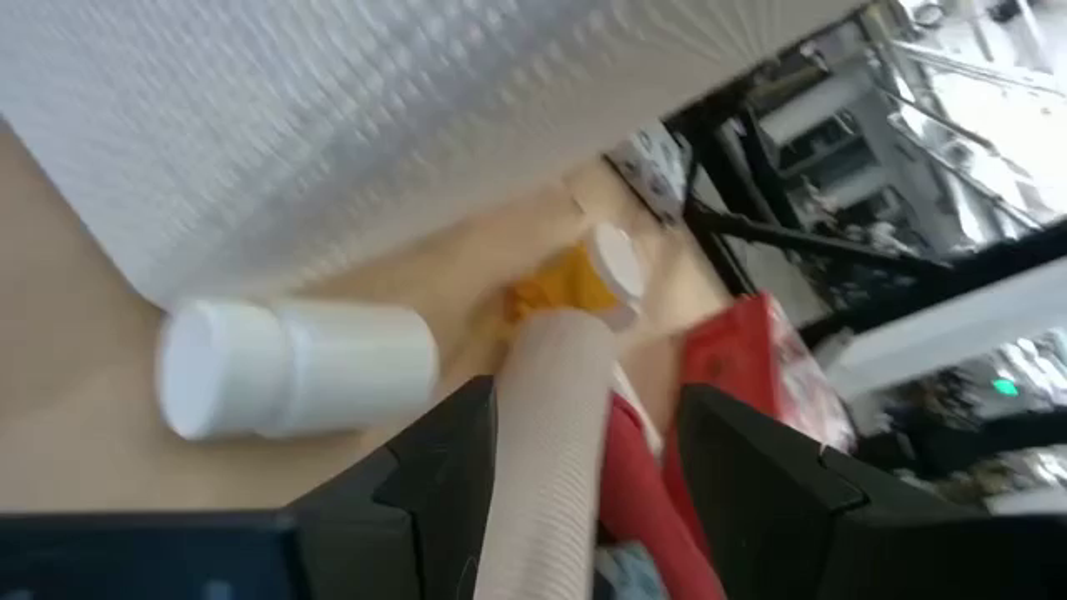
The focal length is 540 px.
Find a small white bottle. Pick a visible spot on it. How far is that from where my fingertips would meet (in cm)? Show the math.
Where the fingertips would meet: at (588, 400), depth ≈ 11.0 cm
Small white bottle: at (294, 367), depth ≈ 16.1 cm
Forward = object depth − fingertip depth = 16.1 − 11.0 = 5.1 cm
Right of the fingertips ≈ -8.3 cm
Down from the fingertips ≈ -0.1 cm
Distance = √(forward² + right² + down²) = √(5.1² + (-8.3)² + (-0.1)²) = 9.7 cm
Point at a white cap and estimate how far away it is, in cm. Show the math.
Location: (224, 347)
Edges: (223, 300), (223, 435)
Span in the image = 435 − 300 = 135 px
Real span ≈ 3.8 cm
Distance from the camera = focal length × real span / span in the image = 540 × 3.8 / 135 = 15.2 cm
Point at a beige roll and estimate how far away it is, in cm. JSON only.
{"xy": [554, 380], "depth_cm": 25.2}
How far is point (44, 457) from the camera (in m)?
0.132
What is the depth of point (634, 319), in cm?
34.1
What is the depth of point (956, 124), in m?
3.791
